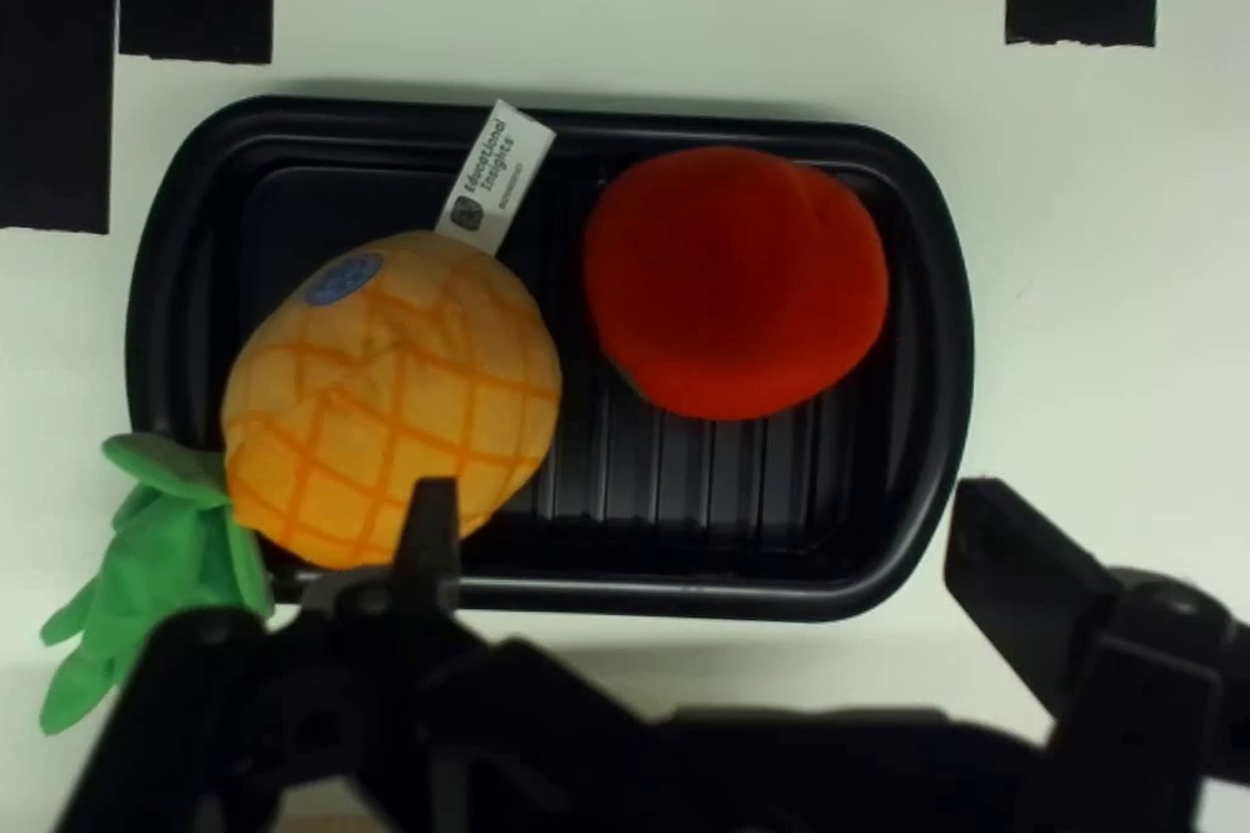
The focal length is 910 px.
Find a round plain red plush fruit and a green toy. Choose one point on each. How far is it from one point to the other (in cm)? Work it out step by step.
Round plain red plush fruit: pixel (737, 267), depth ≈ 23.0 cm
Green toy: pixel (181, 562), depth ≈ 24.7 cm
Offset across the image ≈ 16.6 cm
Depth offset = 24.7 − 23.0 = 1.7 cm
Straight-line distance = √(offset across the image² + depth offset²) = √(16.6² + 1.7²) = 16.7 cm
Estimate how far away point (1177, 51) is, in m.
0.292
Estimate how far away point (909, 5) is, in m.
0.290
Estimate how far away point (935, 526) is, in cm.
27.7
